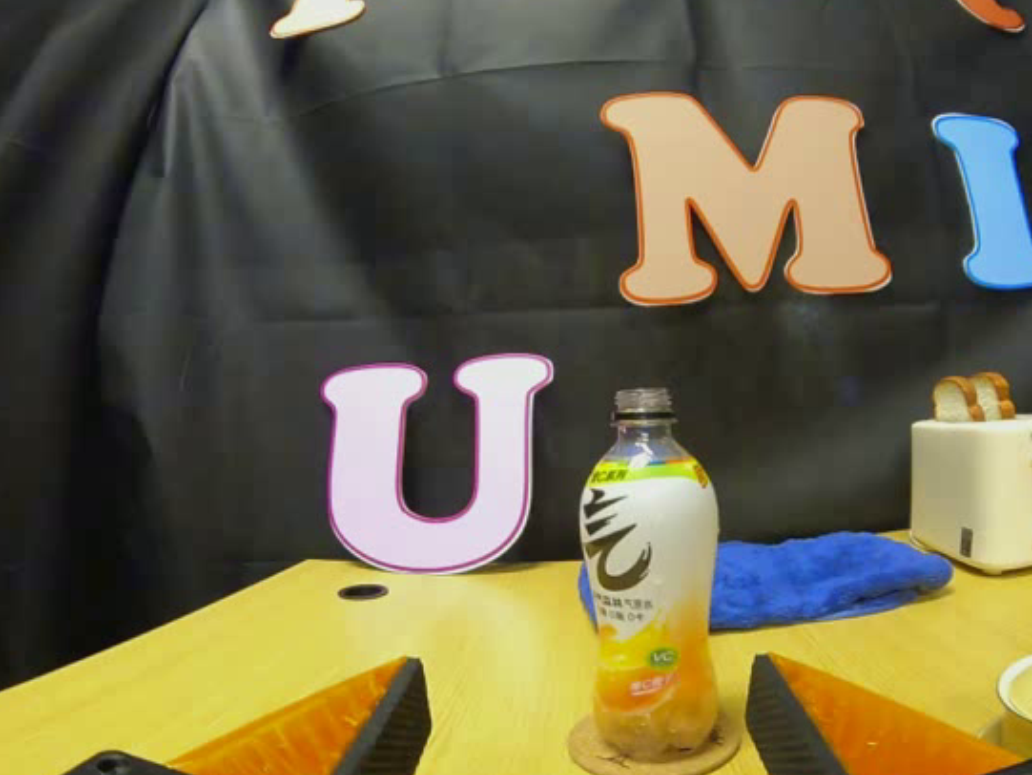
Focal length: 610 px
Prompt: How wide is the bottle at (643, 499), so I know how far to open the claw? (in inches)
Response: 2.0 inches

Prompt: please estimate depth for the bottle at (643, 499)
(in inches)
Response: 9.2 inches

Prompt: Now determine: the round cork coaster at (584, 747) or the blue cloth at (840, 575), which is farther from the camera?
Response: the blue cloth

